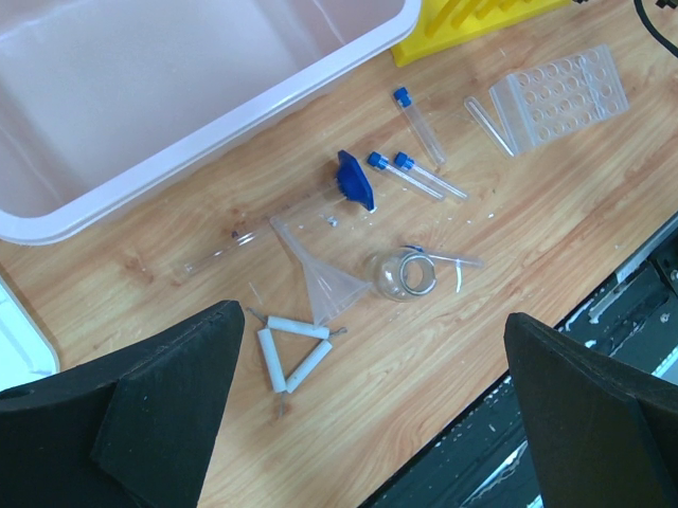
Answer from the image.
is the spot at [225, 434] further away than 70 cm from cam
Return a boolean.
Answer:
False
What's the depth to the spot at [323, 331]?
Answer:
About 40.6 cm.
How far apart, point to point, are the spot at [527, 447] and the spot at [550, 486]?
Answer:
About 39.7 cm.
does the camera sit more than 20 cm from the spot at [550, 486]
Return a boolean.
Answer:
False
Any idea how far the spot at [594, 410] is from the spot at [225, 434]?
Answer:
About 36.2 cm.
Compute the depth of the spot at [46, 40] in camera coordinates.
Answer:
About 37.9 cm.
